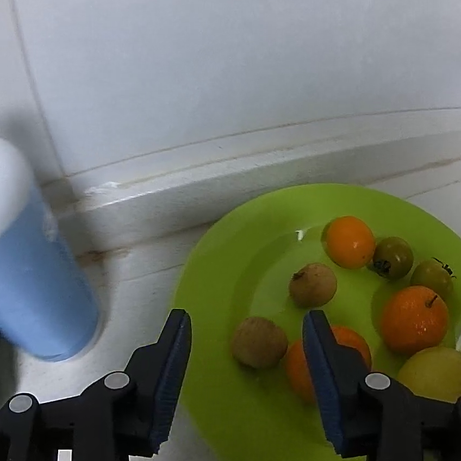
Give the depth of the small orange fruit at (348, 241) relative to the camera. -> Estimated at 20.4 cm.
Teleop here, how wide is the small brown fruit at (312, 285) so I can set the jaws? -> The small brown fruit at (312, 285): about 2.8 cm.
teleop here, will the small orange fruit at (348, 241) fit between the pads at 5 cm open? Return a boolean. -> True
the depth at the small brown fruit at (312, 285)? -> About 18.6 cm from the camera.
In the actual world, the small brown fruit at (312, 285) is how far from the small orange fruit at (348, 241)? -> It comes to 4.1 cm.
